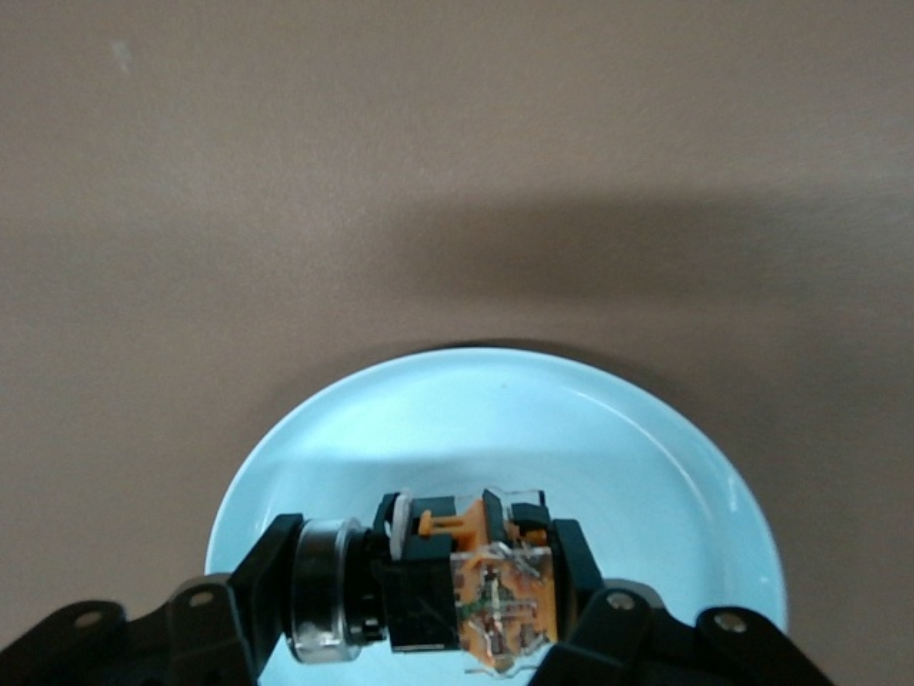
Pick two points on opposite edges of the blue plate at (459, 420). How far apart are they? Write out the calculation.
Physical span ≈ 15.5 cm
Edges: (253, 450), (755, 501)
Span in pixels = √((755 − 253)² + (501 − 450)²) = 505 px
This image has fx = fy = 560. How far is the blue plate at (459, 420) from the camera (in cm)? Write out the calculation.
Distance from the camera = focal length × physical span / span in pixels = 560 × 15.5 / 505 = 17.2 cm
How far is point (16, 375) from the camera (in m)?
0.192
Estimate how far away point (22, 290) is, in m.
0.185
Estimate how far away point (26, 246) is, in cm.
18.2
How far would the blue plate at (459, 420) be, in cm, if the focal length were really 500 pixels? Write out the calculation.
Distance from the camera = focal length × physical span / span in pixels = 500 × 15.5 / 505 = 15.3 cm
